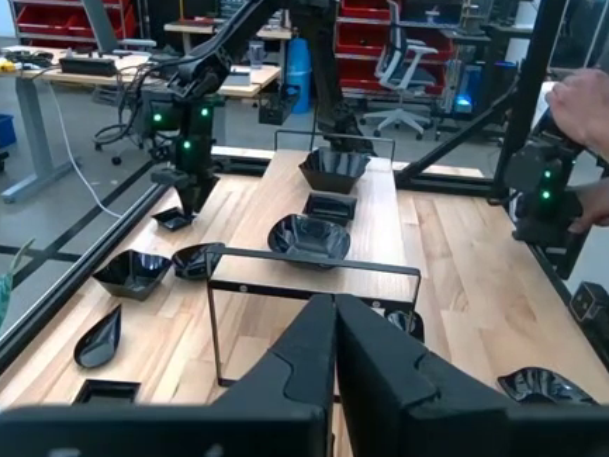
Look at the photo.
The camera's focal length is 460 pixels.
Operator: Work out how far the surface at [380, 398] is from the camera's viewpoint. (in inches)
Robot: Roughly 2.8 in
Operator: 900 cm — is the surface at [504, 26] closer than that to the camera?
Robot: Yes
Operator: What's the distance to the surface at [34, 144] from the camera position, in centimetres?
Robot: Roughly 274.9 cm
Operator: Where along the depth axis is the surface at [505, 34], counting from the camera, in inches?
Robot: Roughly 139.3 in
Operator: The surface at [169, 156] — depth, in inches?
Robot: Roughly 30.2 in
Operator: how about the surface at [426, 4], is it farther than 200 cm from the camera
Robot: Yes
